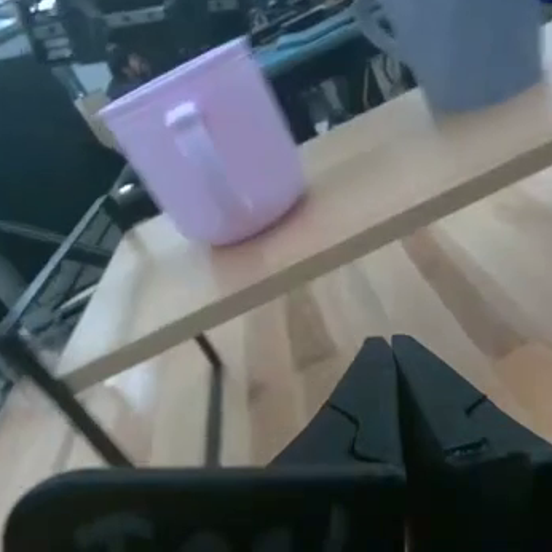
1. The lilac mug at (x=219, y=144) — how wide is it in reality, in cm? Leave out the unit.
8.0
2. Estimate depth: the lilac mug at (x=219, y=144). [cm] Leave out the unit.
24.7
